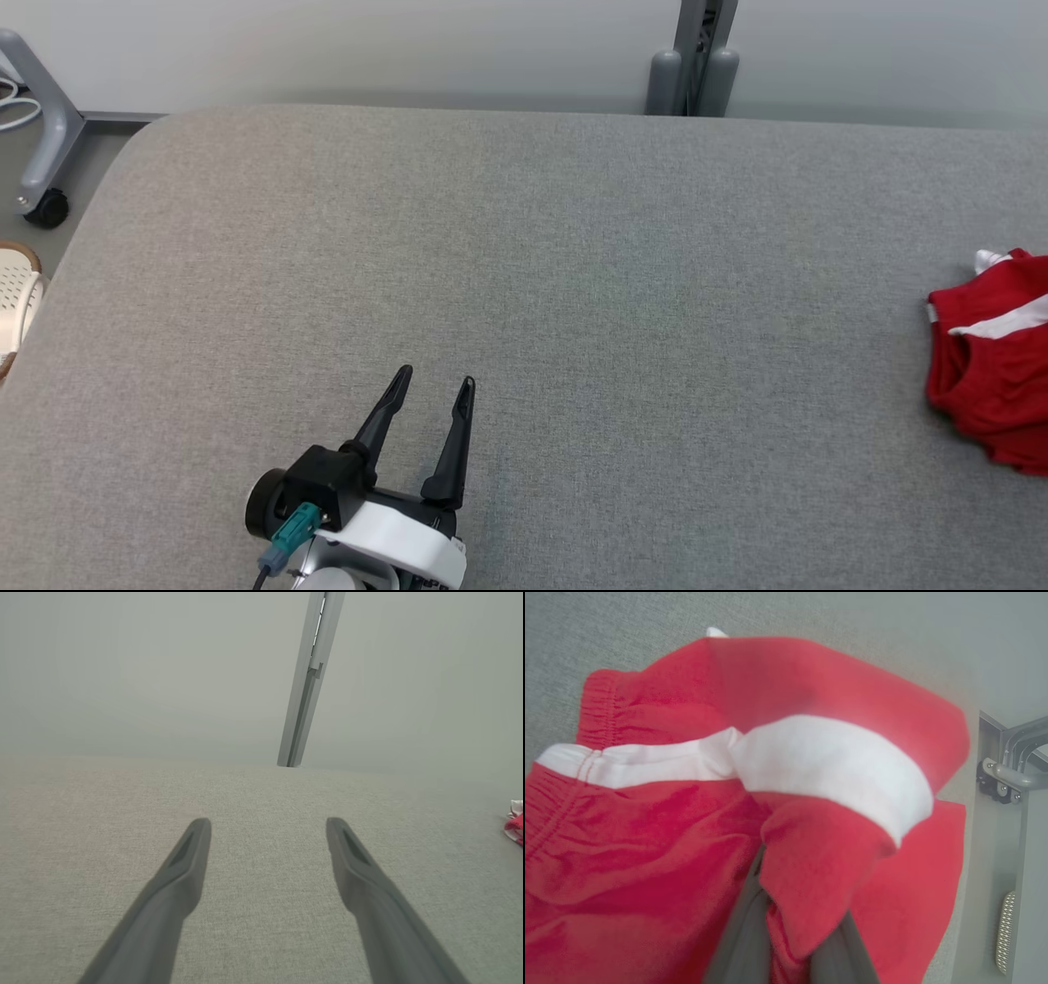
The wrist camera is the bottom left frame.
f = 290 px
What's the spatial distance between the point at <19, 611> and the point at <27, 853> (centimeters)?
roughly 48.3 cm

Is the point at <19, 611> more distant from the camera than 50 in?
No

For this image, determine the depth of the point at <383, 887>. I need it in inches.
That's 2.8 in.

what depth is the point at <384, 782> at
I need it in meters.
The depth is 0.451 m.

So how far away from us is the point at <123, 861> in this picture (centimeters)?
The depth is 23.6 cm.

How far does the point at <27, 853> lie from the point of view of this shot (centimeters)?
It's 23.0 cm away.

